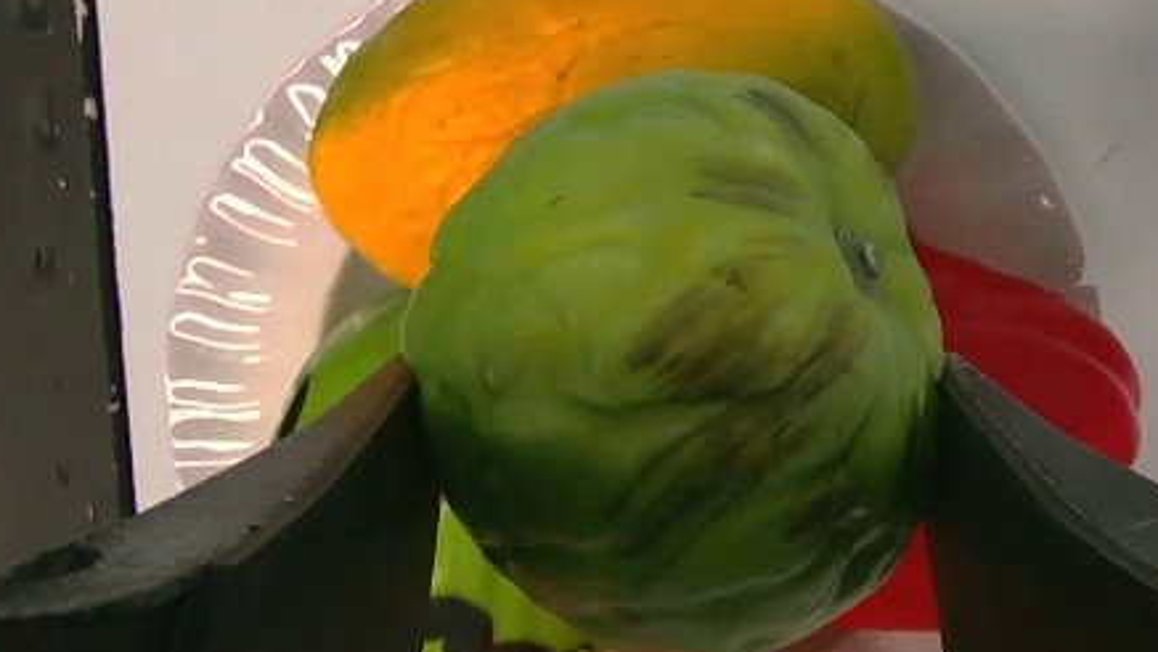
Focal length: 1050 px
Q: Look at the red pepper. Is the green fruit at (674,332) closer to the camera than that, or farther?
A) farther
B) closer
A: B
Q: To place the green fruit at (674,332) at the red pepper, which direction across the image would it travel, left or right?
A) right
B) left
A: A
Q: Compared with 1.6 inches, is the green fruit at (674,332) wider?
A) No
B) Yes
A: B
